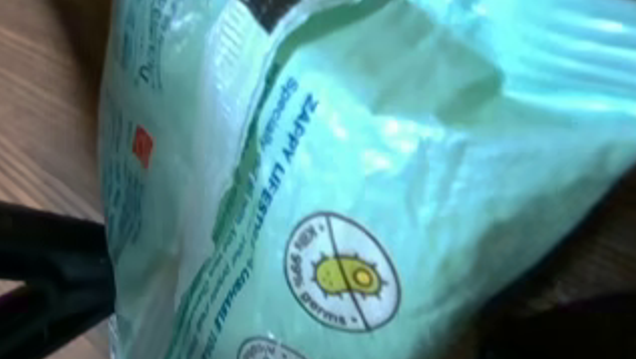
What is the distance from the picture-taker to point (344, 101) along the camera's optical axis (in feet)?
0.211

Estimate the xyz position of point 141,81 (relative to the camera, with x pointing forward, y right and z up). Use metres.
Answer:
(0.095, -0.027, 0.015)

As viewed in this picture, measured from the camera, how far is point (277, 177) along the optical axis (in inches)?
2.79

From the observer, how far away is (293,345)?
76 mm

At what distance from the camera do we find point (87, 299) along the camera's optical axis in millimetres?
127

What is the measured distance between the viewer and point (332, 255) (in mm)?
69

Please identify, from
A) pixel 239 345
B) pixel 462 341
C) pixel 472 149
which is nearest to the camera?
pixel 472 149

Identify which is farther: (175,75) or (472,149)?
(175,75)

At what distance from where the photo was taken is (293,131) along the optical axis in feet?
0.224

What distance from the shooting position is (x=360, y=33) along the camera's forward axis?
67 millimetres

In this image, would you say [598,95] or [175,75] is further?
[175,75]

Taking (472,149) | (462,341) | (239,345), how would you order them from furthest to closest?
(462,341), (239,345), (472,149)

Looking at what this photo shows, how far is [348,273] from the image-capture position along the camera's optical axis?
0.227ft

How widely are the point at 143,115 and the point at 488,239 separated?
2.18 inches

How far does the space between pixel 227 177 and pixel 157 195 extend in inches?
0.96

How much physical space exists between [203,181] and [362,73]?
29mm

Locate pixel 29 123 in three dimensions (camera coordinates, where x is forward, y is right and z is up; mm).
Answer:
(172, -80, 15)

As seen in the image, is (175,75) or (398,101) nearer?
(398,101)

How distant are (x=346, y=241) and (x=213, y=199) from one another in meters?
0.021

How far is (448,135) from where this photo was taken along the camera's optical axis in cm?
6.1

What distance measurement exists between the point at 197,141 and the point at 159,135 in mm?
12

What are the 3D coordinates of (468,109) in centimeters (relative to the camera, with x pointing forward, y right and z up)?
(6.2, 1.4, 0.7)
